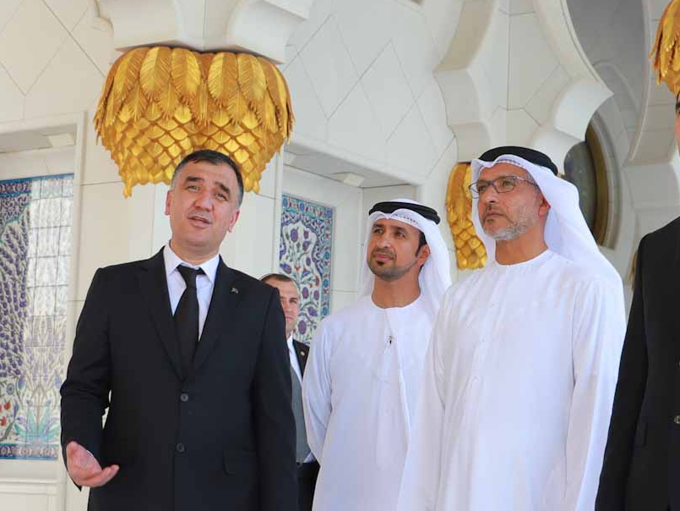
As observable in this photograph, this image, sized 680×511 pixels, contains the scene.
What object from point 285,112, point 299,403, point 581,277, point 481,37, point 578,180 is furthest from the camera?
point 578,180

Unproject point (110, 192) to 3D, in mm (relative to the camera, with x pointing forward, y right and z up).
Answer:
(6811, -1116, 305)

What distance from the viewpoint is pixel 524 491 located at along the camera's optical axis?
2.63 metres

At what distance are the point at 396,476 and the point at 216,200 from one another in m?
0.92

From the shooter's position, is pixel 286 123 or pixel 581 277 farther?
pixel 286 123

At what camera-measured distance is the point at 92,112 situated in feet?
22.9

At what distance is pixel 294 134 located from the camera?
7036 mm

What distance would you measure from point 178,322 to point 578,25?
27.4ft

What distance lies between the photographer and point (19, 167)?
25.2 ft

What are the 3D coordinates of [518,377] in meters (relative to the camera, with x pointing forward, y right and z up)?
(2.68, 0.35, -0.24)

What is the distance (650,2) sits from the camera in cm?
962

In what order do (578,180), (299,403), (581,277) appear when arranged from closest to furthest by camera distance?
1. (581,277)
2. (299,403)
3. (578,180)

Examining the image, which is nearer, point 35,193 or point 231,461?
point 231,461

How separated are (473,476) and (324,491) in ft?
3.10

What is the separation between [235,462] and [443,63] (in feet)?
17.7

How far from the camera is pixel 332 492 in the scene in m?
3.52

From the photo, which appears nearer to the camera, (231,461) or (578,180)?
(231,461)

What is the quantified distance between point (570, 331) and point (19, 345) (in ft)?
17.5

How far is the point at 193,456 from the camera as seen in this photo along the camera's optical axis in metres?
2.85

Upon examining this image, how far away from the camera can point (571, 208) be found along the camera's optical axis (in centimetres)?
285

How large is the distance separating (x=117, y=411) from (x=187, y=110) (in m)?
3.48

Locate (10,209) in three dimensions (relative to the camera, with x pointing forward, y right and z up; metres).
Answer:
(7.70, -1.81, 0.25)

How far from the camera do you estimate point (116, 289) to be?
3.03 m
